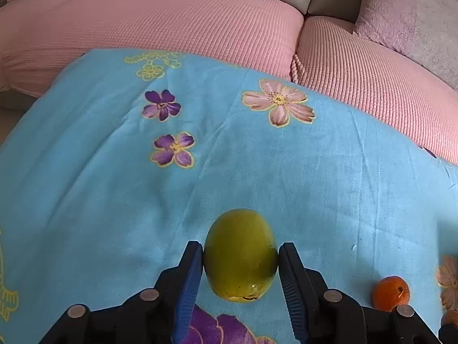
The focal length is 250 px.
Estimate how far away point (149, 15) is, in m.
0.393
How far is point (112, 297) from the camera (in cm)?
14.3
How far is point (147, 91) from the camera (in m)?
0.252
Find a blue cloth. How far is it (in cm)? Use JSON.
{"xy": [72, 216], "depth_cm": 16.7}
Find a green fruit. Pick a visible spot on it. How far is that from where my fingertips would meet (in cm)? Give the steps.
Where the fingertips would meet: pixel (237, 247), depth ≈ 13.1 cm
Green fruit: pixel (241, 258), depth ≈ 10.9 cm
Forward = object depth - fingertip depth = 10.9 - 13.1 = -2.2 cm
Right of the fingertips ≈ 0.2 cm
Down from the fingertips ≈ -0.1 cm
Total distance = sqrt(forward^2 + right^2 + down^2) = sqrt((-2.2)^2 + 0.2^2 + (-0.1)^2) = 2.2 cm
